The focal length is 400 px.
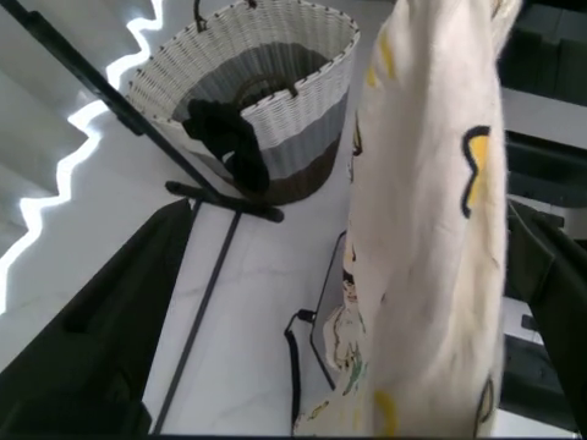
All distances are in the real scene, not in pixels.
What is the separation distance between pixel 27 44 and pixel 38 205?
1.310 feet

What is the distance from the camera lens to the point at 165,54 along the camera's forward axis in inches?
37.17

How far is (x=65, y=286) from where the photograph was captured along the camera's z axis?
1.211 meters

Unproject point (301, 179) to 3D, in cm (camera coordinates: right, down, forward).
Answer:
(2.5, -11.2, 109.5)

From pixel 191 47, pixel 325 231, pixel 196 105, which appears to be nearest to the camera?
pixel 196 105

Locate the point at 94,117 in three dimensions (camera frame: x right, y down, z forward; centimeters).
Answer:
(-56.0, -29.0, 114.7)

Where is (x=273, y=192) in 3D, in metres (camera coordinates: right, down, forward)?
(-0.053, -0.077, 1.125)

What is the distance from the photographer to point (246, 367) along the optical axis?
1074mm

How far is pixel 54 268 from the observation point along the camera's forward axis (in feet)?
3.824

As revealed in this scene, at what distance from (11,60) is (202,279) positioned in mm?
703

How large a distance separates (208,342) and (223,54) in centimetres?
77.9

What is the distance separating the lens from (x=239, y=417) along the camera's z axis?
1030mm

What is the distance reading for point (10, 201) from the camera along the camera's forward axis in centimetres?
101.1

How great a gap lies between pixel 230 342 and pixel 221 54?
772 millimetres

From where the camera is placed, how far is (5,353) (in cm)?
107.4

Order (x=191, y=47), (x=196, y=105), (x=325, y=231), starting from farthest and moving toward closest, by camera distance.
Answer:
(x=325, y=231) > (x=191, y=47) > (x=196, y=105)

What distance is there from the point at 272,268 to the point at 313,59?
1.929ft

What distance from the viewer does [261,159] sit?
83.0 cm

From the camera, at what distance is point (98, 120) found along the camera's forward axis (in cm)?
115.9

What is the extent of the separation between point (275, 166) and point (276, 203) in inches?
8.88

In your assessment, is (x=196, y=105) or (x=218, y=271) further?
(x=218, y=271)

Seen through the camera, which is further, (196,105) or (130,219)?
(130,219)

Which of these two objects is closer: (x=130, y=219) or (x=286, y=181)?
(x=286, y=181)
